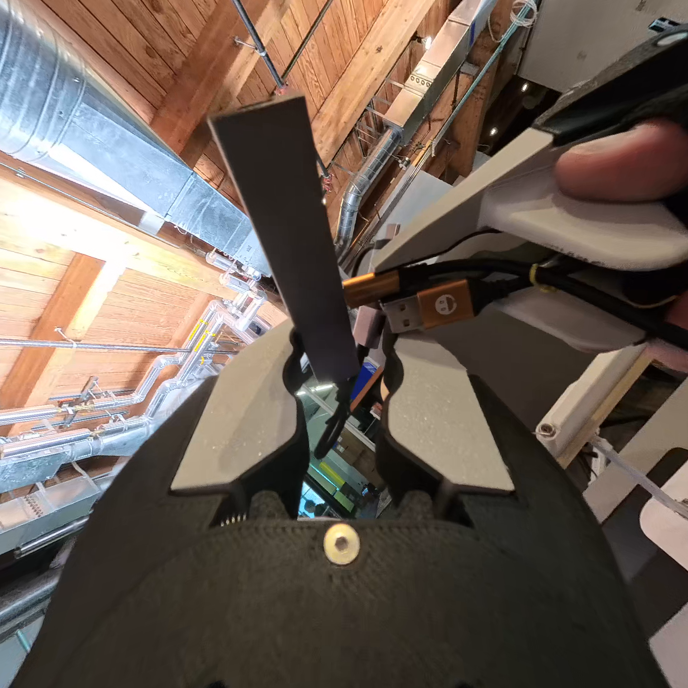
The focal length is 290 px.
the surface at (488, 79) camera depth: 466.5 centimetres
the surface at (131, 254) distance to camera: 187.3 centimetres
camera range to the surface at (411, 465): 6.6 centimetres
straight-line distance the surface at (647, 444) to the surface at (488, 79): 644.5 centimetres
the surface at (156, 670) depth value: 3.7 centimetres
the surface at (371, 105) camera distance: 337.8 centimetres
